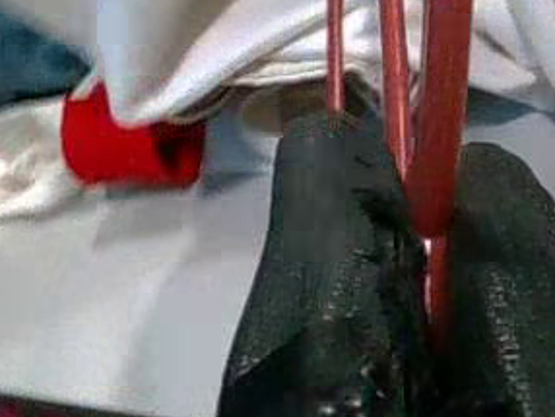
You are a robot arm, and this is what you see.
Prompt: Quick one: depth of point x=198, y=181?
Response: Approx. 324 millimeters

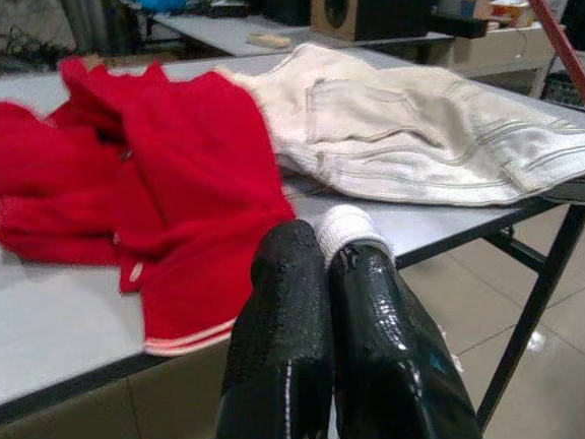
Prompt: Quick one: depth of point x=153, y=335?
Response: Approx. 239 millimeters

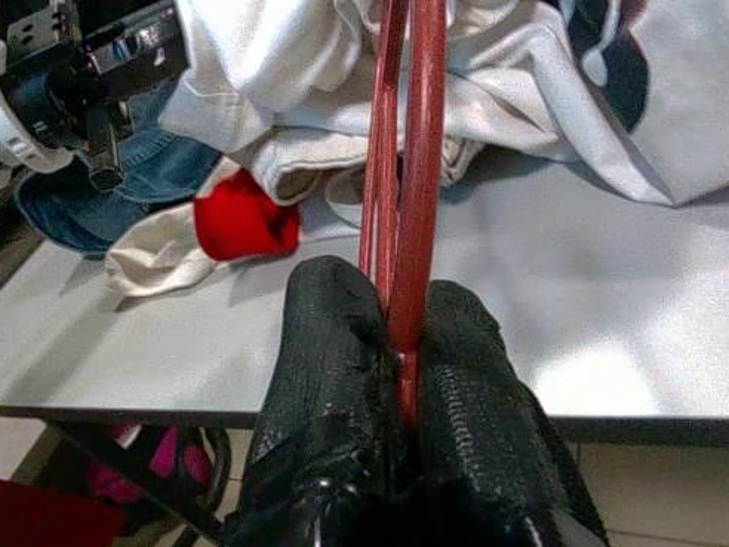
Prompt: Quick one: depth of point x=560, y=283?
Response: Approx. 242 millimeters

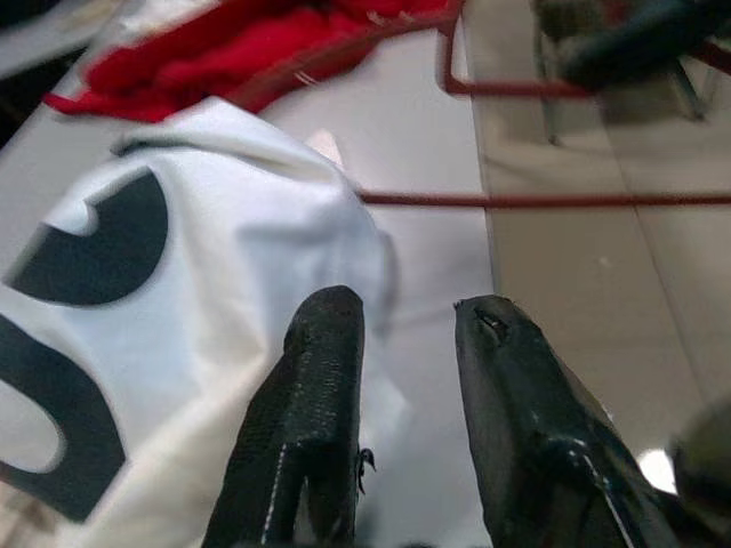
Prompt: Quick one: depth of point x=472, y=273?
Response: Approx. 279 millimeters

